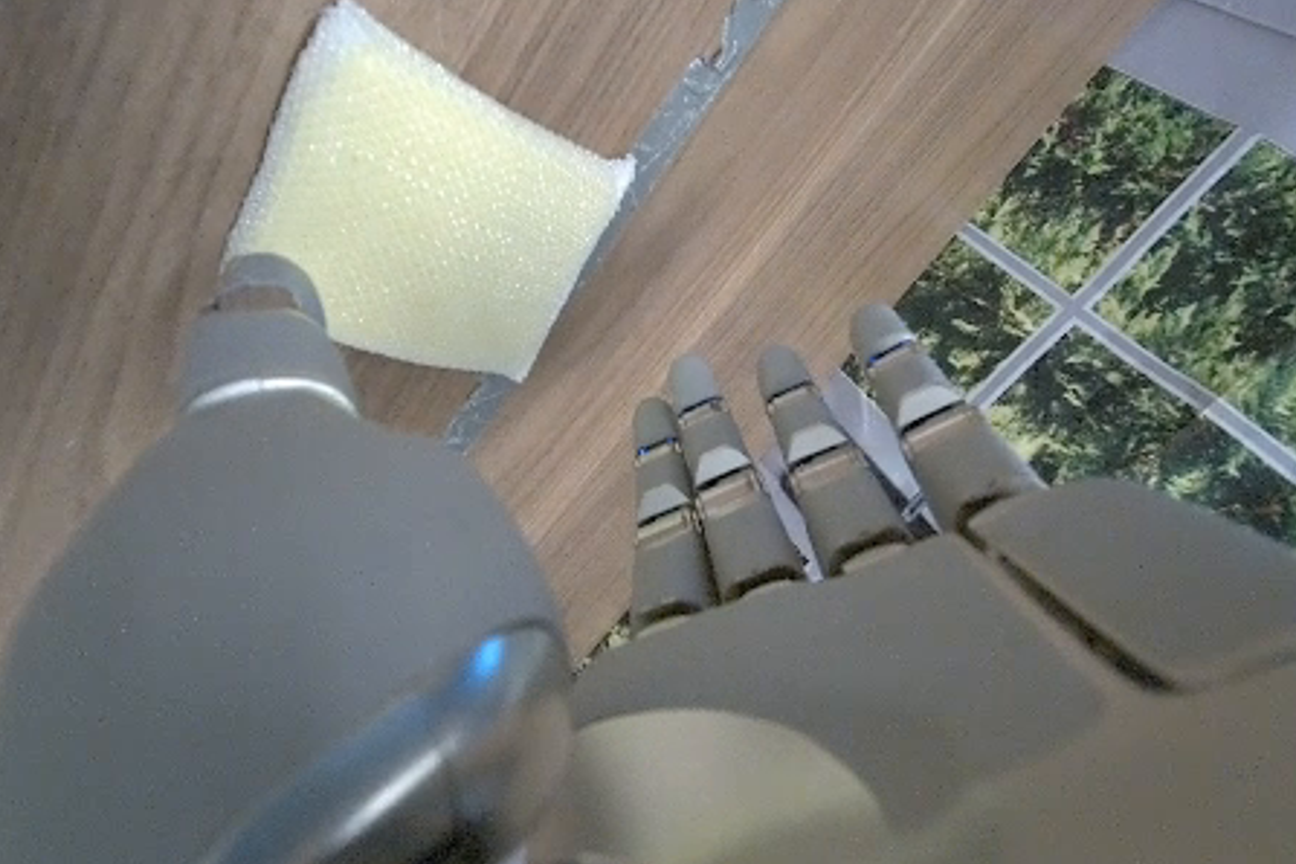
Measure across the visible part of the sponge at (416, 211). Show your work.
Actual size ≈ 9.5 cm
Opposite edges: (270, 128), (565, 296)
Size in pixels = √((565 - 270)² + (296 - 128)²) = 339 px
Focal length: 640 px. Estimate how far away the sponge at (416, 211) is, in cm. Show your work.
Depth = focal length · actual size / size in pixels = 640 · 9.5 / 339 = 17.9 cm
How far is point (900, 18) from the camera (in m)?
0.257
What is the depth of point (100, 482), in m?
0.184
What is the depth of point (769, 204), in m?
0.285
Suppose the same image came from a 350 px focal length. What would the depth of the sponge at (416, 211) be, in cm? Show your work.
Depth = focal length · actual size / size in pixels = 350 · 9.5 / 339 = 9.8 cm
